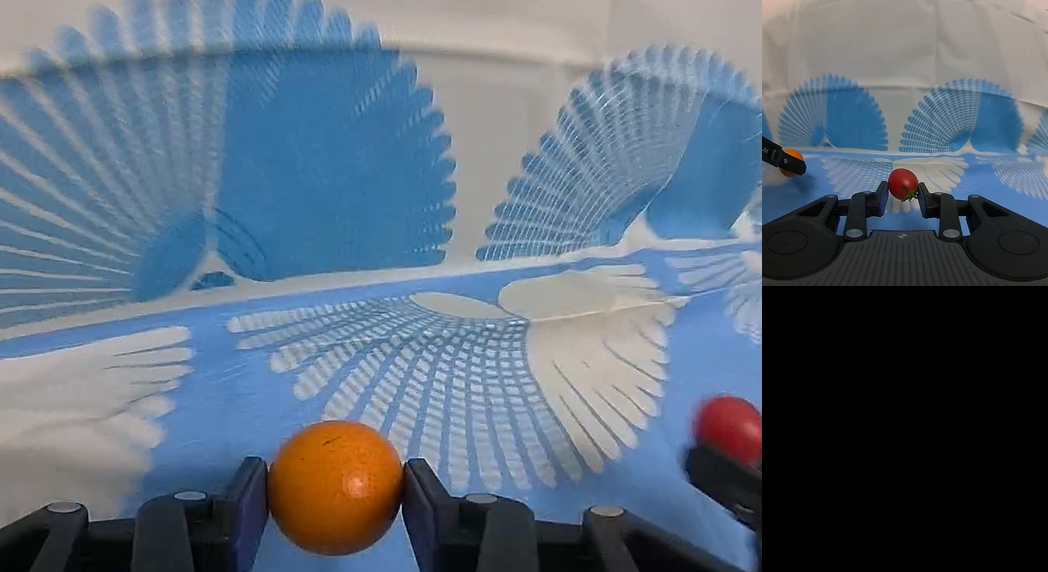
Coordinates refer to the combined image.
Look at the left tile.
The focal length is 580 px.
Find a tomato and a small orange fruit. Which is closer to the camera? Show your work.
Tomato: at (733, 425), depth ≈ 18.7 cm
Small orange fruit: at (337, 488), depth ≈ 13.3 cm
Compare the depths: 13.3 < 18.7
Answer: small orange fruit
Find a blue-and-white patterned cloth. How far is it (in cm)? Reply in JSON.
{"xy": [199, 218], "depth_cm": 26.1}
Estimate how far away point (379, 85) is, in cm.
25.1
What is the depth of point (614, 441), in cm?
27.2
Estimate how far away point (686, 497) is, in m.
0.25
